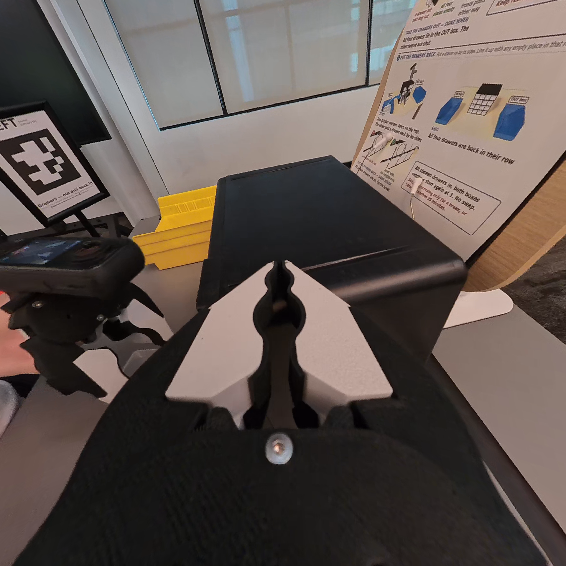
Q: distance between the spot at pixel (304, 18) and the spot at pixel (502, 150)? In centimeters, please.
~303 centimetres.
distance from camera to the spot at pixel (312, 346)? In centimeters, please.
~8 centimetres.
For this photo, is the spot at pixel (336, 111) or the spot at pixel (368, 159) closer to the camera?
The spot at pixel (368, 159).
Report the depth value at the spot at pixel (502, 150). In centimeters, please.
~20 centimetres.
